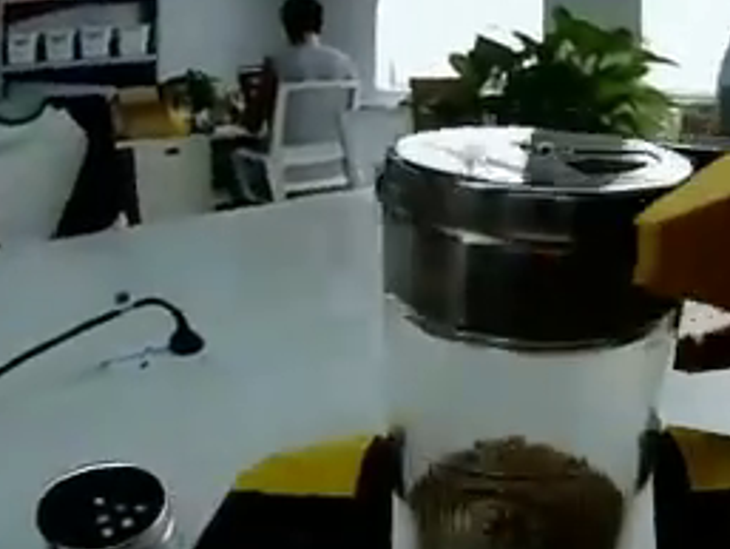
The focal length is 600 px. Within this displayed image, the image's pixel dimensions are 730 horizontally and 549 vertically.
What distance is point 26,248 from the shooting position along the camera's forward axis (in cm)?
97.2

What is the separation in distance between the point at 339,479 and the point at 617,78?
0.893 meters

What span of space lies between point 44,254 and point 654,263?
105.7cm

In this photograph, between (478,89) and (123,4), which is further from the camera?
(123,4)

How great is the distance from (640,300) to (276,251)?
85.9cm

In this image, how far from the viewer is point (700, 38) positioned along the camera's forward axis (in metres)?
2.120

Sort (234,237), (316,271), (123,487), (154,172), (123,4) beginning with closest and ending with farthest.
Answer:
1. (123,487)
2. (316,271)
3. (234,237)
4. (154,172)
5. (123,4)

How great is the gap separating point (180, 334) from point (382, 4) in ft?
13.404

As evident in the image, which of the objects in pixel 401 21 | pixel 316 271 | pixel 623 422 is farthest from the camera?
pixel 401 21

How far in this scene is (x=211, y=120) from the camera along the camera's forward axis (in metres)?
3.202

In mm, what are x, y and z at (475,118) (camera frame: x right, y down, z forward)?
(190, -272, 1005)

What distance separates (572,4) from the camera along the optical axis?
2623 millimetres

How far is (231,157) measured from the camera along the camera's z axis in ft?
9.770

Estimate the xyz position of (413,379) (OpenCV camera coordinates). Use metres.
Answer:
(0.007, 0.016, 0.093)

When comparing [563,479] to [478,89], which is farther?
[478,89]

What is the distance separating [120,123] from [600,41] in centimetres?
255.5

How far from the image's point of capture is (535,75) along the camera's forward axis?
876 millimetres

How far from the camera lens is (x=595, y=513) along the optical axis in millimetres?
90

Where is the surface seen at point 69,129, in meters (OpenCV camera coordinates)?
(-0.631, -0.262, 1.114)

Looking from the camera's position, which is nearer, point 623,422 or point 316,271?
point 623,422

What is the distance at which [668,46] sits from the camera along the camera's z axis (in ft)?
7.439

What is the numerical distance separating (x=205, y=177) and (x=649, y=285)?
294.8 centimetres

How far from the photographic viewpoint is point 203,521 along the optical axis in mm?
351
